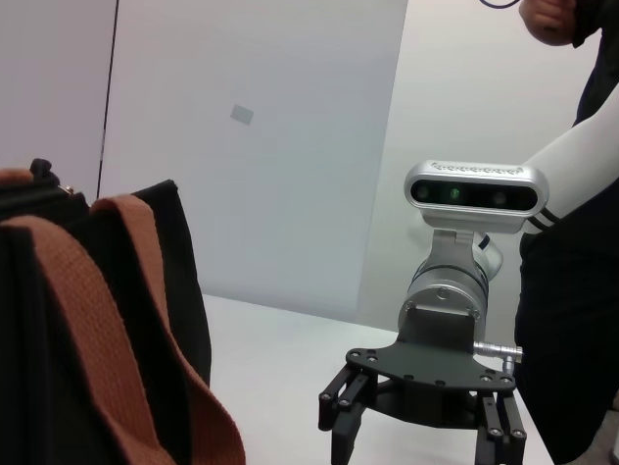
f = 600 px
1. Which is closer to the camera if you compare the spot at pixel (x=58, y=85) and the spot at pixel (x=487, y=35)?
The spot at pixel (x=58, y=85).
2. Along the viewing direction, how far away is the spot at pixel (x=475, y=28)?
Approx. 155.5 cm.
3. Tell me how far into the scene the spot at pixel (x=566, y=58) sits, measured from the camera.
Approx. 154.8 cm.
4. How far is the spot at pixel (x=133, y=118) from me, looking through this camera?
Approx. 85.6 cm.
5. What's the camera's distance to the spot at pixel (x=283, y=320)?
Approx. 85.2 cm.
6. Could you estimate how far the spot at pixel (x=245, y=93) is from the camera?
Approx. 83.4 cm.
